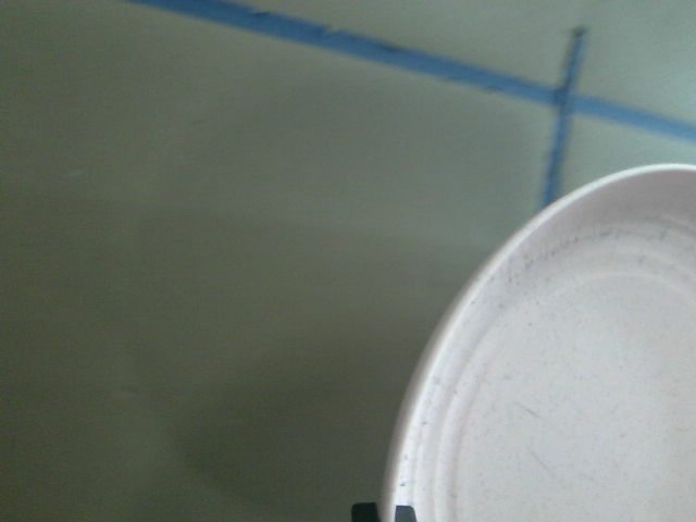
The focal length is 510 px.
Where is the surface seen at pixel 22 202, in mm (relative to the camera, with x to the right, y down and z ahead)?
(-125, -24, 194)

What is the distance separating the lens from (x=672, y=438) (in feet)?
0.70

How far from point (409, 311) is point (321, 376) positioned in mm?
54

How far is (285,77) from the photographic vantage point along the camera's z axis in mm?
222

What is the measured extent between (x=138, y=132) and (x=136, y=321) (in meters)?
0.08

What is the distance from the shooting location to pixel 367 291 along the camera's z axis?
0.801 feet

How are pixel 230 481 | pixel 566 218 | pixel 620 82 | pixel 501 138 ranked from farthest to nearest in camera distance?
pixel 620 82 > pixel 501 138 > pixel 230 481 > pixel 566 218

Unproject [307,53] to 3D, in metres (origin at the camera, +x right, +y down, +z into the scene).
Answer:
(-0.018, -0.093, 0.224)

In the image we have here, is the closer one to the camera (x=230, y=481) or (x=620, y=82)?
(x=230, y=481)

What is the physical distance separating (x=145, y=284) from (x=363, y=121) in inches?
4.77

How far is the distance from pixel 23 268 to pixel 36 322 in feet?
0.07

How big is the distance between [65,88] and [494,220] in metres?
0.20

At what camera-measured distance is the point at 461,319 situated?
17.2 centimetres

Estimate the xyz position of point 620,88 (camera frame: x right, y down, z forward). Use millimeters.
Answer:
(152, -98, 282)

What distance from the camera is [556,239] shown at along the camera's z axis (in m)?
0.18

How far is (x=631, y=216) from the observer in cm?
19.4

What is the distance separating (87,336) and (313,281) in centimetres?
9.7

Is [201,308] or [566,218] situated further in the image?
[201,308]

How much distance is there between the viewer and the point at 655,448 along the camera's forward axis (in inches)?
8.26

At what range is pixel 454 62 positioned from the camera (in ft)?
0.81

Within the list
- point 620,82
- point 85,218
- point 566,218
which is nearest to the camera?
point 566,218

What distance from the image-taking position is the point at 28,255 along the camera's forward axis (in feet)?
0.64
